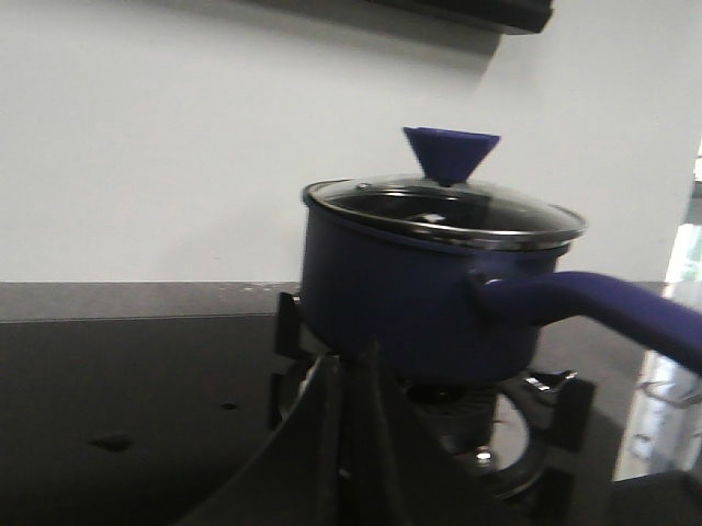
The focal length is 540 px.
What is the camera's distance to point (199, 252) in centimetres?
55.0

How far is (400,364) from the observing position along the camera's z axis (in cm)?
29.9

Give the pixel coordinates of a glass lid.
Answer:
(444, 214)

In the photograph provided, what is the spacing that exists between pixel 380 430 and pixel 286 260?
51.5cm

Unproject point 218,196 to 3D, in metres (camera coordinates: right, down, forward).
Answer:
(-0.133, -0.044, 0.541)

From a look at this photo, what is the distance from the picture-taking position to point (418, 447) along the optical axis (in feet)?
0.257

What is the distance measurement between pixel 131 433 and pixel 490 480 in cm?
21.1

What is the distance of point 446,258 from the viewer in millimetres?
280

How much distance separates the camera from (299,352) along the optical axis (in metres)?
0.401

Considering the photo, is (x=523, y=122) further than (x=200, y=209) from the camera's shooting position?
Yes

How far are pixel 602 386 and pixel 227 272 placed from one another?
14.83 inches

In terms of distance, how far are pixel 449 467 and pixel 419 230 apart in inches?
8.25

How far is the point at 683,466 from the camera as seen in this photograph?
0.383 metres

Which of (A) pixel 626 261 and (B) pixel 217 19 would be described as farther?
(A) pixel 626 261

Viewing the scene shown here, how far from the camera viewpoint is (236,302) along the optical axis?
20.58 inches

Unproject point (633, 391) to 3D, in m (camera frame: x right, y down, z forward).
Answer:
(0.248, 0.133, 0.482)

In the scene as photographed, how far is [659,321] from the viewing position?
20.0 centimetres

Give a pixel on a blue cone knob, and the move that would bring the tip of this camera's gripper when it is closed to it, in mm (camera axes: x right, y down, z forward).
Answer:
(450, 153), offset (60, -86, 211)

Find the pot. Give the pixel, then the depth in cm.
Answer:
(417, 296), 28.6 cm

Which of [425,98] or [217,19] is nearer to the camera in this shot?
[217,19]
